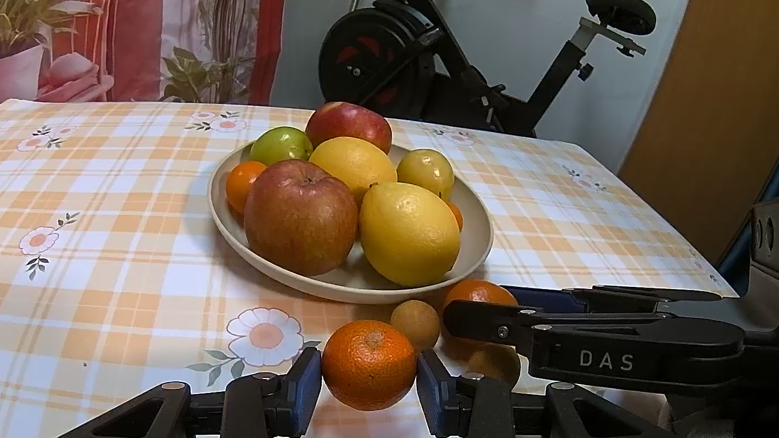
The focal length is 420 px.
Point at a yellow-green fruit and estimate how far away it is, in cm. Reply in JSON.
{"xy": [410, 238], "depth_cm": 22.2}
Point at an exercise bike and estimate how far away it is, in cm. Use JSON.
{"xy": [376, 55], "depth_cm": 127.8}
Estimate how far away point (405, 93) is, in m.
1.301
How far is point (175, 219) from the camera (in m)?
0.264
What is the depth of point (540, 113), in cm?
107.9
